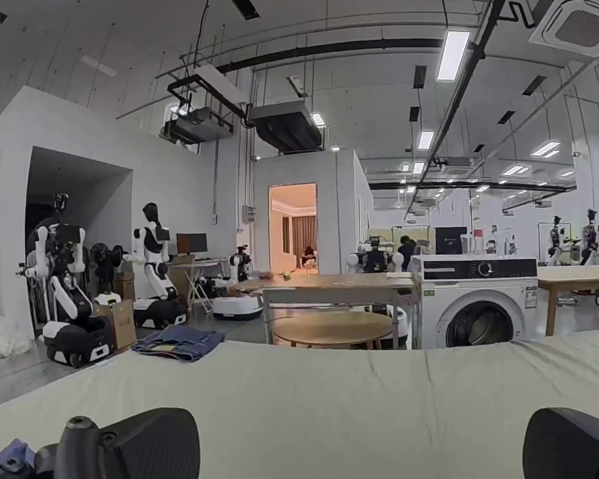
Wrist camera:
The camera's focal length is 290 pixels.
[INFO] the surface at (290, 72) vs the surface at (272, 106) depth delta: 4 feet.
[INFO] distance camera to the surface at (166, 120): 19 feet.
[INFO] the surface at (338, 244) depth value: 21 feet.
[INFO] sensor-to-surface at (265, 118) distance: 17 feet.
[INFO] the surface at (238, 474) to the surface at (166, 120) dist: 22 feet.
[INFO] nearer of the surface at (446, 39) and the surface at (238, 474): The surface at (238, 474).
